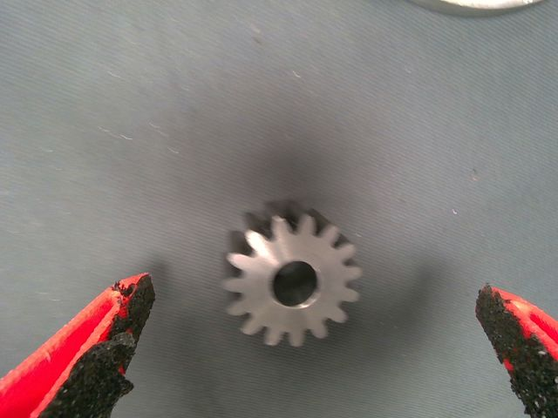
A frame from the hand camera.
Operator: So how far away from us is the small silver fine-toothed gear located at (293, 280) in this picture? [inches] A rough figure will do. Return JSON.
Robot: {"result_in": 5}
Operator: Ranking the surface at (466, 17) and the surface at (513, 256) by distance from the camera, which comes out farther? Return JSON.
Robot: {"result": "surface at (513, 256)"}
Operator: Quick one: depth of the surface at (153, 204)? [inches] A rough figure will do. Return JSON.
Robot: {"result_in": 5}
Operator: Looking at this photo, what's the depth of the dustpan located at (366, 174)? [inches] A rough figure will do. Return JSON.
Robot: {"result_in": null}
